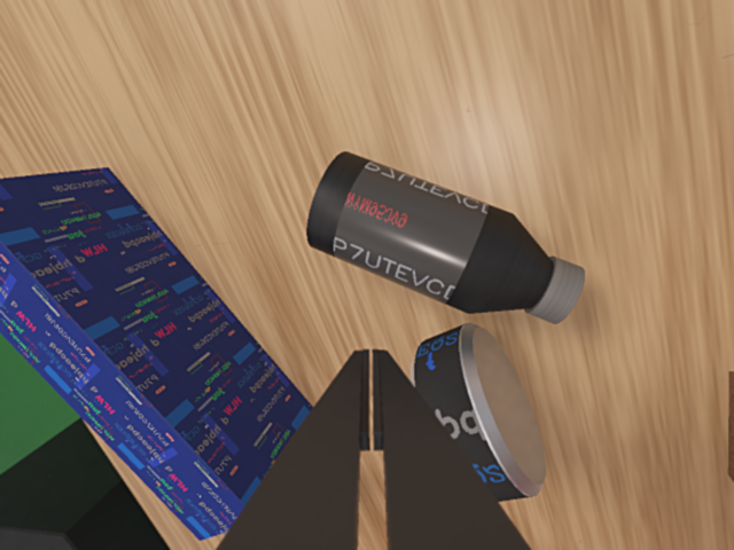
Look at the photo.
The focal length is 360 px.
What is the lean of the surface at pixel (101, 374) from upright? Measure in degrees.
90 deg
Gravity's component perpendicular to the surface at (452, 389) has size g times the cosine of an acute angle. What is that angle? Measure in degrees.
50 deg
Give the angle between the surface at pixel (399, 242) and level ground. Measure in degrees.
6 deg
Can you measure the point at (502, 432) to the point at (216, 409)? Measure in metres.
0.171 meters
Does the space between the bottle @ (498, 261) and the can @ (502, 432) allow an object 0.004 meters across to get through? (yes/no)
Yes
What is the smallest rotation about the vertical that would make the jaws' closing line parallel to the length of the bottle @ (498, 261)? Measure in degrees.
18 deg
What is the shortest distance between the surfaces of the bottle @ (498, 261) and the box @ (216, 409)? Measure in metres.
0.113 meters
